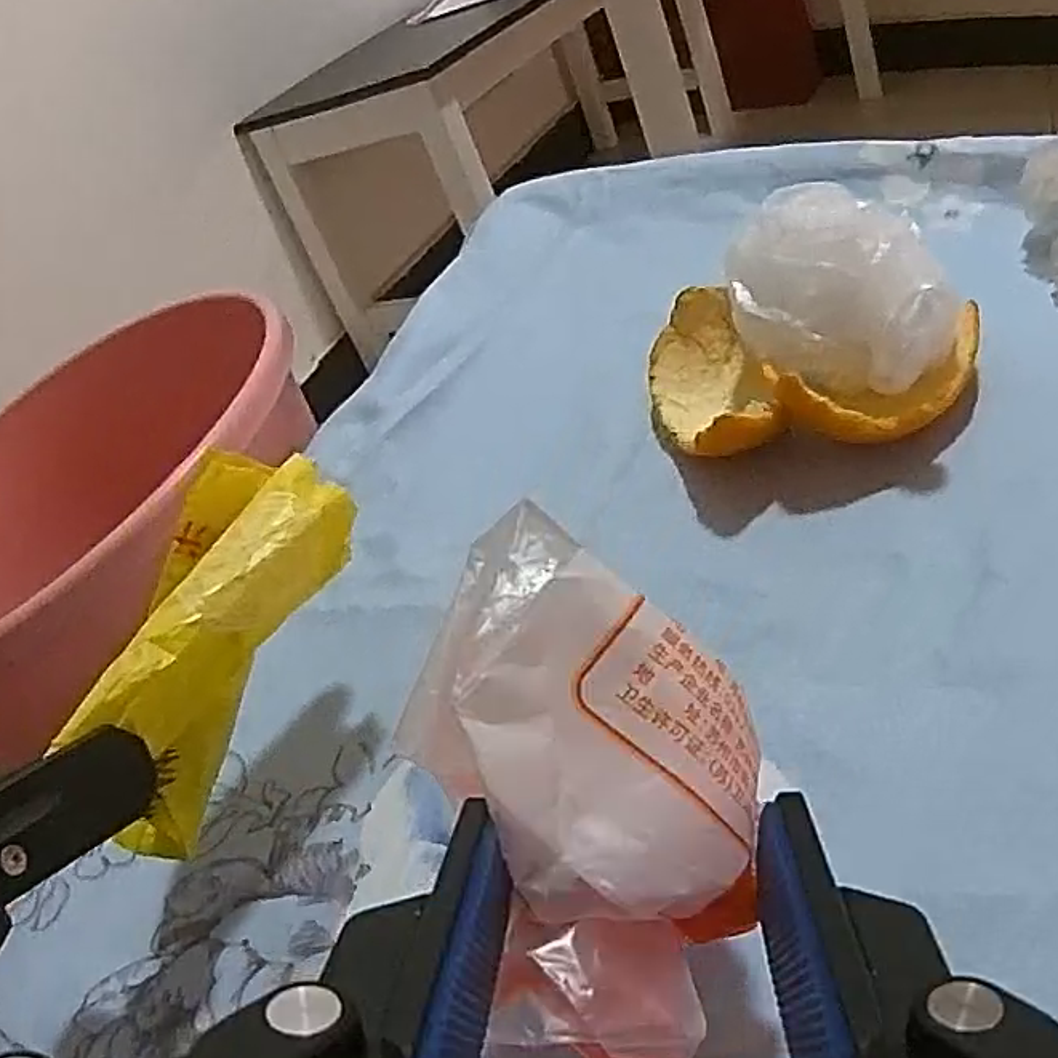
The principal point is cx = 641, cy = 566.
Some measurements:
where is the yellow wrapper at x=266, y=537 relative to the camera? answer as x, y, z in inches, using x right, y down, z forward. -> (-3.1, -0.3, 7.7)
